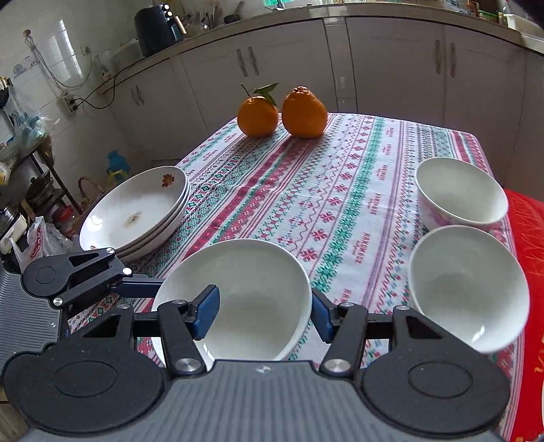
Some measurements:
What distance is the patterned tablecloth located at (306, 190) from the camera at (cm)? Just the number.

32.3

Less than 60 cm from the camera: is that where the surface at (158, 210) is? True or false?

True.

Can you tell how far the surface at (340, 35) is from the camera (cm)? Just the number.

71.5

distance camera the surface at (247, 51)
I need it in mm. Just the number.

915

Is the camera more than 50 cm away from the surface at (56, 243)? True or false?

True.

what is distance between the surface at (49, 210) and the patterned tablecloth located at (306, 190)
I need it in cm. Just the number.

152.9

